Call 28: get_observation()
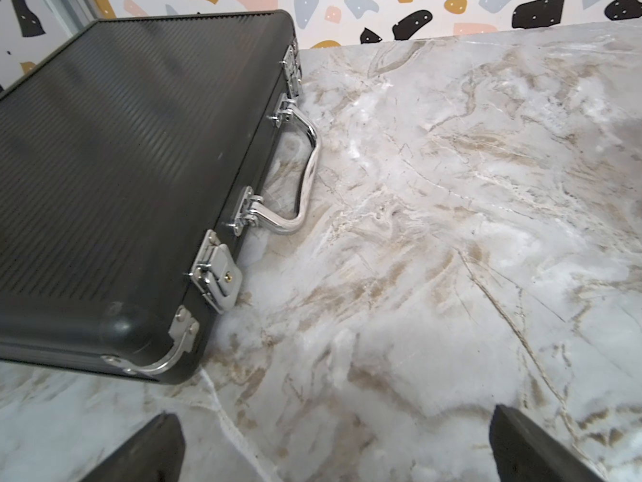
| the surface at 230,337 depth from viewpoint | 0.189 meters |
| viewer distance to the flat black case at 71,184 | 0.188 meters |
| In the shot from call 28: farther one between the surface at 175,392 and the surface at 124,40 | The surface at 124,40 |
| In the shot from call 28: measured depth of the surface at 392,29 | 0.395 meters |
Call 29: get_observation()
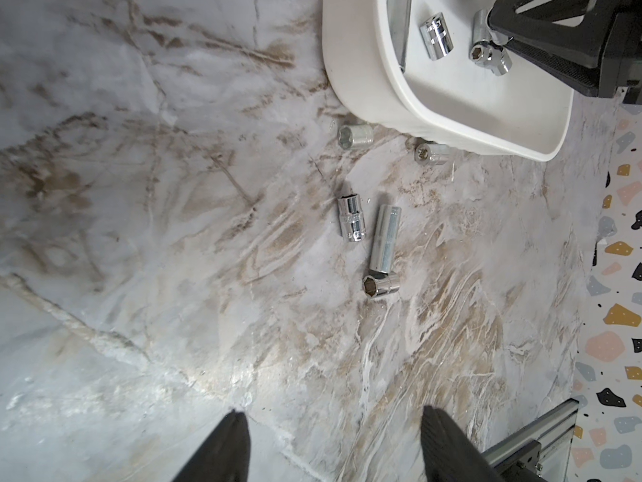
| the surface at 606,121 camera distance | 0.520 meters |
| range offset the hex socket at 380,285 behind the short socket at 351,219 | 0.038 meters |
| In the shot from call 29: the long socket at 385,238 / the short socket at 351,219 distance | 0.036 meters |
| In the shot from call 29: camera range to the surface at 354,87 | 0.184 meters |
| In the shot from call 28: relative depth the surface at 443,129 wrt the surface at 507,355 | 0.115 meters |
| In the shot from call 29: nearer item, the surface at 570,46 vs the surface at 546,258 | The surface at 570,46 |
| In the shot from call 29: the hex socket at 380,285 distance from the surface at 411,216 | 0.062 meters |
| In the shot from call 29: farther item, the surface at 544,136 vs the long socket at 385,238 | The surface at 544,136 |
